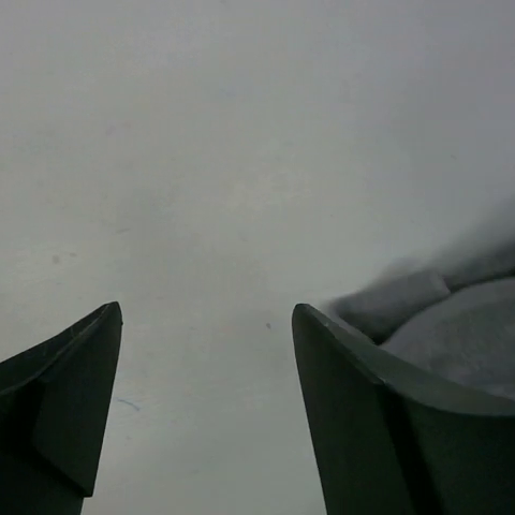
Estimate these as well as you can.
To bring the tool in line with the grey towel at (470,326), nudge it right.
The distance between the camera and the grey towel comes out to 28.1 cm.
